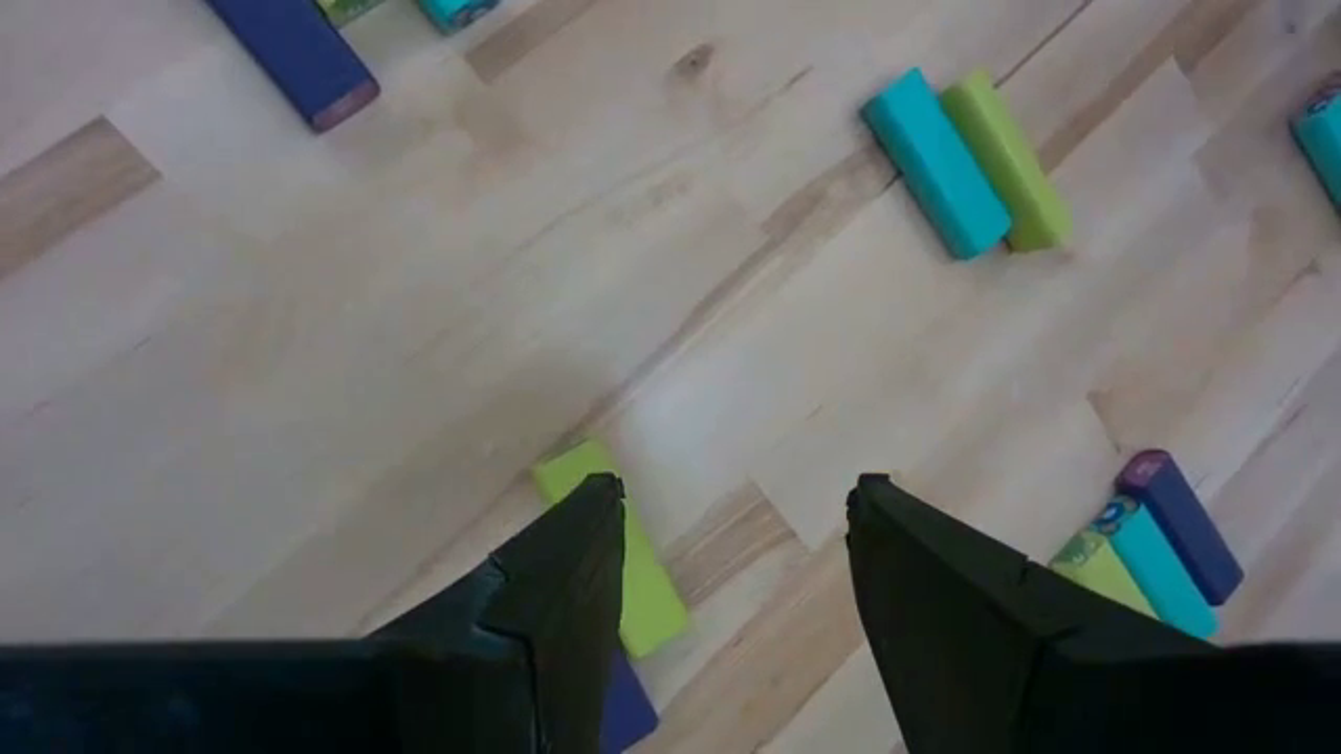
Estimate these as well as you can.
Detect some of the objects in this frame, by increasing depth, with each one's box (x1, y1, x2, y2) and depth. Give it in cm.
1. dark blue block: [205, 0, 379, 132], 20.0 cm
2. dark blue block: [599, 649, 658, 754], 23.4 cm
3. lime green block: [532, 440, 689, 658], 23.5 cm
4. turquoise block: [861, 69, 1012, 260], 25.8 cm
5. lime green block: [941, 71, 1073, 251], 26.8 cm
6. turquoise block: [1092, 496, 1217, 639], 29.5 cm
7. dark blue block: [1117, 450, 1245, 605], 29.7 cm

